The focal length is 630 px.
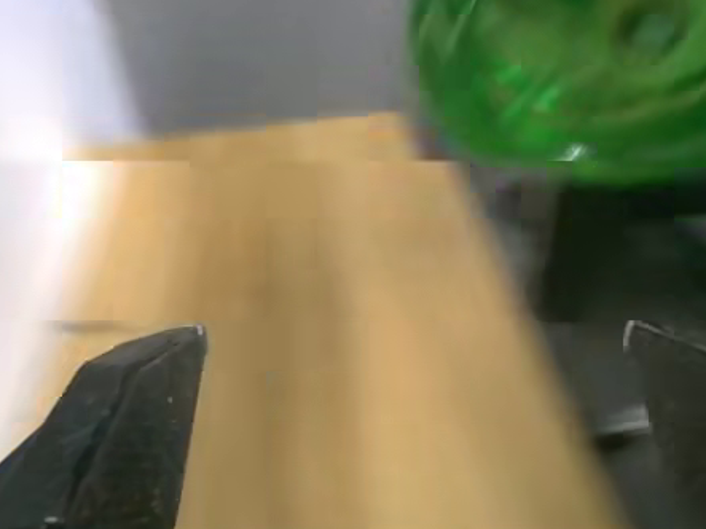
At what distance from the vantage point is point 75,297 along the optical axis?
1.412 ft

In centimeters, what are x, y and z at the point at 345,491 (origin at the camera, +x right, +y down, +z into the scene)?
(-0.4, 10.7, 29.5)

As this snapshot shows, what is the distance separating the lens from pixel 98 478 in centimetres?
6.3

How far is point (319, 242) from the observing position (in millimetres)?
451

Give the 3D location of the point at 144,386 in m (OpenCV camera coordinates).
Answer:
(-0.025, 0.015, 0.076)

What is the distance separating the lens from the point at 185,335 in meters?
0.10

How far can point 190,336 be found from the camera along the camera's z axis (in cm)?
9.5

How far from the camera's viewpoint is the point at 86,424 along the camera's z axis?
0.07m

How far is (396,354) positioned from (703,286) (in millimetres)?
665

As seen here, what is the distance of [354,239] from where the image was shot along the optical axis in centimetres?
45.1

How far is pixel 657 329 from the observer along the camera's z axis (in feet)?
0.31

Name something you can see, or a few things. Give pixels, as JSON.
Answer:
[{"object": "bottle", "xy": [623, 42]}]

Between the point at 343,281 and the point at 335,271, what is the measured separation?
0.01 meters
